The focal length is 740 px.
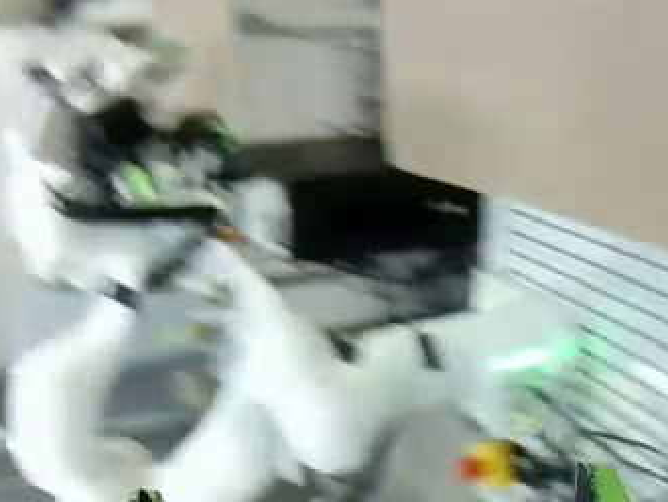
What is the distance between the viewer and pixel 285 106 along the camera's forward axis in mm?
2929

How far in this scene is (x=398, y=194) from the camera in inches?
89.89

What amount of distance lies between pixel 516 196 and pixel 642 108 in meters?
0.216

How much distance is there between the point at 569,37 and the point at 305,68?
233.4 cm

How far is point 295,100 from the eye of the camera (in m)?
2.934

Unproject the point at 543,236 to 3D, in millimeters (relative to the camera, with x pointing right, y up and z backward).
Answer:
(285, 22, -981)

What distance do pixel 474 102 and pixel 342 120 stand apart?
2.190 meters

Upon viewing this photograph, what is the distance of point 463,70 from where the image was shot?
0.844m

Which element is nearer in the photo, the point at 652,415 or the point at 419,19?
the point at 652,415

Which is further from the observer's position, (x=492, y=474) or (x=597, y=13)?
(x=492, y=474)

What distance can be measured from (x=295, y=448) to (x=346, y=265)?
136.0 centimetres

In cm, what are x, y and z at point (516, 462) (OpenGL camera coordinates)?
(26.1, -29.8, -99.6)

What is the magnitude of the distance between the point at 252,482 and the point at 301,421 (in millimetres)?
117

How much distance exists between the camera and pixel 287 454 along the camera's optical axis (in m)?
0.930

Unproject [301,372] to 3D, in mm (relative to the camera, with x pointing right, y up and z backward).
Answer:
(-41, -152, -913)

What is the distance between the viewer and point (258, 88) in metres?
2.874

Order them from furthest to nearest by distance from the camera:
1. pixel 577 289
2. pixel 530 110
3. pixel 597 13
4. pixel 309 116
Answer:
pixel 309 116, pixel 577 289, pixel 530 110, pixel 597 13

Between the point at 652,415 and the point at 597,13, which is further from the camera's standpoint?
the point at 652,415

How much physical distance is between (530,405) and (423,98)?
0.444 metres

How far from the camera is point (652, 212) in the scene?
0.596 m

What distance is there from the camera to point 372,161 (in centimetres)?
227.0

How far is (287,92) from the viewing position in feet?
9.564

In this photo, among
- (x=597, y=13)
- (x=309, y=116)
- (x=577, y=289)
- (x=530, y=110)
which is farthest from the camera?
(x=309, y=116)
